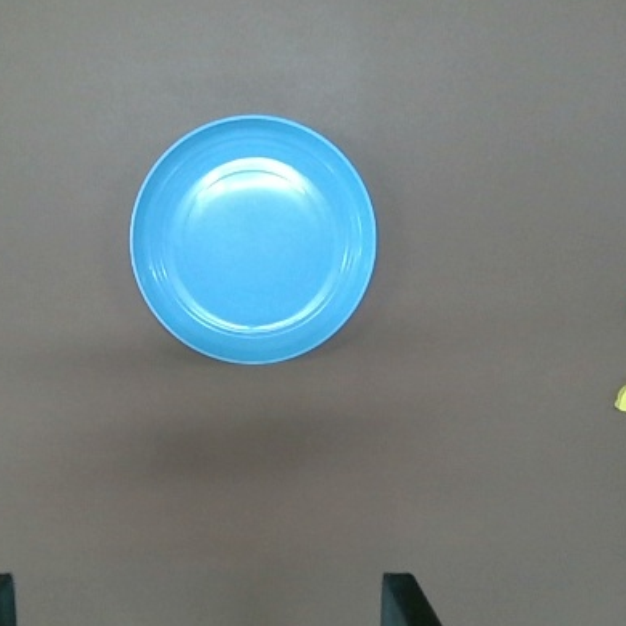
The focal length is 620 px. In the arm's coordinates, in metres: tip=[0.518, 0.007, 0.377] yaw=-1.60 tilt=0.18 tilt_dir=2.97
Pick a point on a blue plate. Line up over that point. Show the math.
Blue plate: pixel (252, 238)
Going straight down, the gripper lands at: (237, 308)
Gap right in the image ≈ 0.014 m
Gap up in the image ≈ 0.058 m
Image right, in the arm's axes = (cos(yaw), sin(yaw)) = (cos(-1.60), sin(-1.60)) = (-0.029, -1.000)
Image up, in the arm's axes = (-sin(yaw), cos(yaw)) = (1.000, -0.029)
Move = gap right × image right + gap up × image up = 0.014 × (-0.029, -1.000) + 0.058 × (1.000, -0.029) = (0.058, -0.016) m
Goal = tip + move = (0.518, 0.007) + (0.058, -0.016) = (0.576, -0.009) m
Length of the move = √(0.058² + (-0.016)²) = 0.060 m
Lined up before the move (within 0.02 m)? 0.060 ≥ 0.02, so no
